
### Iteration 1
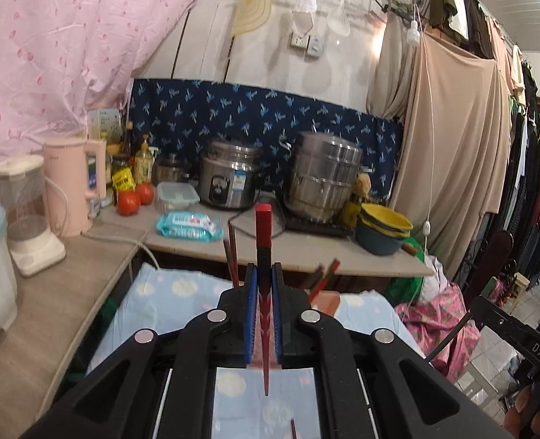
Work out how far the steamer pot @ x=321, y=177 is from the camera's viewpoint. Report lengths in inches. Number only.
32.2

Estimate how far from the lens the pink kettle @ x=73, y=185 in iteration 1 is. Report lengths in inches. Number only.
17.0


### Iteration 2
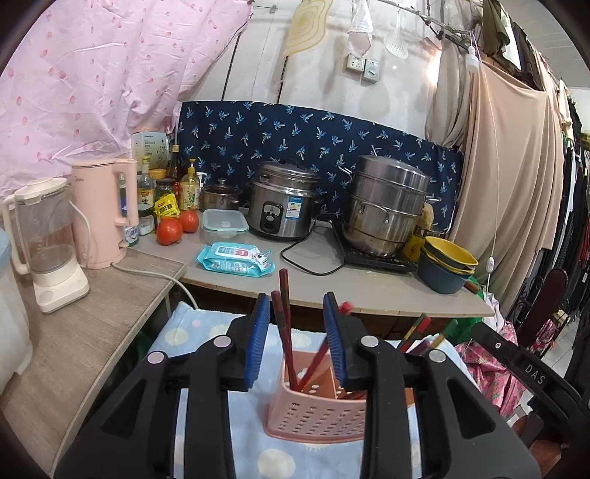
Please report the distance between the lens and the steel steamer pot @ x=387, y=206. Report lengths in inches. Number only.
26.1

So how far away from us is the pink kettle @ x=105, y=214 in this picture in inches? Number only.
14.5

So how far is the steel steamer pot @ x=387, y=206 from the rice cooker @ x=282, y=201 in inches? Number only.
13.4


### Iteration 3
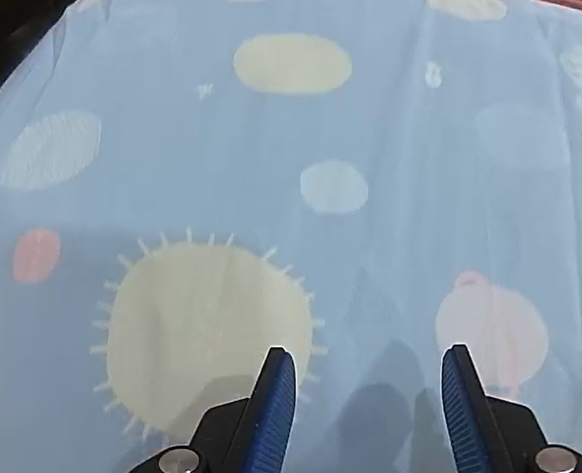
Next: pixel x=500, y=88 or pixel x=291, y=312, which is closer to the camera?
pixel x=291, y=312

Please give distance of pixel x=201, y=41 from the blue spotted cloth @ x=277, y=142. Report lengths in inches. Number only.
3.3

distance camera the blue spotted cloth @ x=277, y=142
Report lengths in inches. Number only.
7.8

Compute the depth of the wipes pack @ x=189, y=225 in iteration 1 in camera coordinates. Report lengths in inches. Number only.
26.4

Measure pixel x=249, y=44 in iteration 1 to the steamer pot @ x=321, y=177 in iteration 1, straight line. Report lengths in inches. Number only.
32.4


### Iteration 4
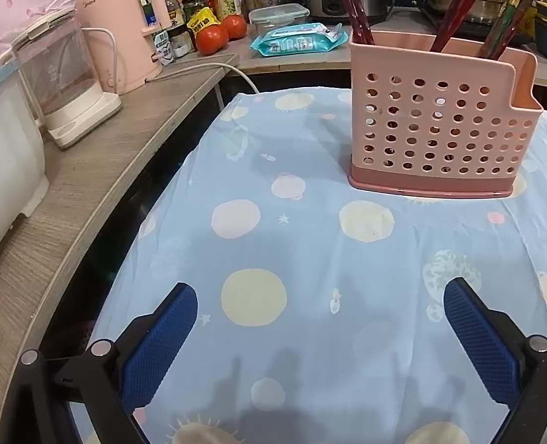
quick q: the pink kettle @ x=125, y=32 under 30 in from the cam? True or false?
true

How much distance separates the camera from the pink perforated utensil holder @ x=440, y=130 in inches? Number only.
8.6

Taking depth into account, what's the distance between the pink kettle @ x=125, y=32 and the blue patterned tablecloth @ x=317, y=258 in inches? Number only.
21.5

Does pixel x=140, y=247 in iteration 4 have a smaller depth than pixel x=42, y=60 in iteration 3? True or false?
false

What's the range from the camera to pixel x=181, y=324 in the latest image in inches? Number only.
3.9

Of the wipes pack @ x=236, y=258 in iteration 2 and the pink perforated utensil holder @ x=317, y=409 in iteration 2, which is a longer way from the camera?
wipes pack

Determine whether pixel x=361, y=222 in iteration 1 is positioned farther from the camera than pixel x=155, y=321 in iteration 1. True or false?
true

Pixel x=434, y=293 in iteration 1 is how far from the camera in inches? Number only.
34.7

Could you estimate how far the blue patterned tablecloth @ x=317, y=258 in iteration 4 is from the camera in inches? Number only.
9.7

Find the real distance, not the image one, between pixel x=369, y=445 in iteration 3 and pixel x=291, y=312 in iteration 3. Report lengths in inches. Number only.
1.8

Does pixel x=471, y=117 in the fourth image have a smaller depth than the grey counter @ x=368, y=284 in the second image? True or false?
true

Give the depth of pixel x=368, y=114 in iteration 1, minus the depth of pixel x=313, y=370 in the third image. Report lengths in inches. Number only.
37.3

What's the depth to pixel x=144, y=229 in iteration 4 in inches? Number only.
12.0

